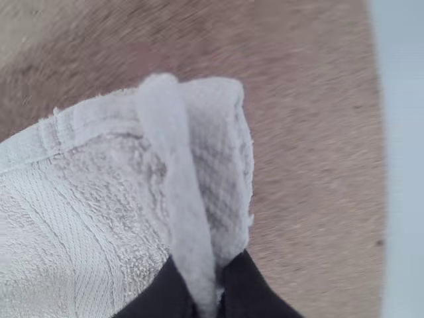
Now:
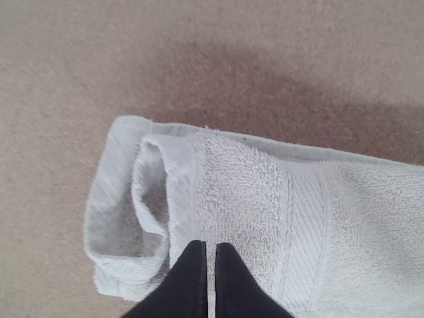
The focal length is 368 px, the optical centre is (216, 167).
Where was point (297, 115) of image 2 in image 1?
out of view
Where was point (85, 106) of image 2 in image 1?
out of view
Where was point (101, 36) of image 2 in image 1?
out of view
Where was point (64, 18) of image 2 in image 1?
out of view
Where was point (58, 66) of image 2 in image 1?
out of view
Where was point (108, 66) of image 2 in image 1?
out of view
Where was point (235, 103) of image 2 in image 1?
out of view
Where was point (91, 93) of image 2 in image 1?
out of view
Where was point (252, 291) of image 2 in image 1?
on the gripper
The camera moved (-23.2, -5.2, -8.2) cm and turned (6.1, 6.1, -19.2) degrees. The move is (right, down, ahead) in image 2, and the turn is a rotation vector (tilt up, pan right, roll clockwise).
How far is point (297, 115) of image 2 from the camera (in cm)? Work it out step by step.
Same point in image 1: out of view, so can't triangulate
Estimated depth ≈ 21.3 cm
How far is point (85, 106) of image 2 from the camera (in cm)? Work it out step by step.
Same point in image 1: out of view, so can't triangulate
Estimated depth ≈ 22.2 cm
